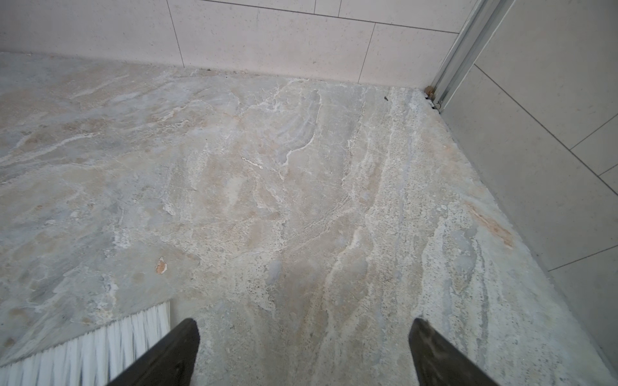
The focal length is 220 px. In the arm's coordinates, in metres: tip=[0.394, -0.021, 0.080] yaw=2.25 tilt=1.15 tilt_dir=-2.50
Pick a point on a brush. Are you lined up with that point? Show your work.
Brush: pixel (91, 358)
Going straight down, the gripper lands at: (285, 355)
Error right in the picture: about -0.121 m
Error up in the picture: about -0.002 m
Picture right, in the arm's axes = (cos(yaw), sin(yaw)) = (cos(2.25), sin(2.25)) = (-0.628, 0.778)
Picture up, in the arm's axes = (-sin(yaw), cos(yaw)) = (-0.778, -0.628)
Move = error right * picture right + error up * picture up = -0.121 * (-0.628, 0.778) + (-0.002) * (-0.778, -0.628) = (0.078, -0.093) m
Goal = tip + move = (0.394, -0.021) + (0.078, -0.093) = (0.472, -0.114) m
Length of the move = sqrt(0.078^2 + (-0.093)^2) = 0.121 m
Lined up (within 0.02 m)? 0.121 >= 0.02, so no
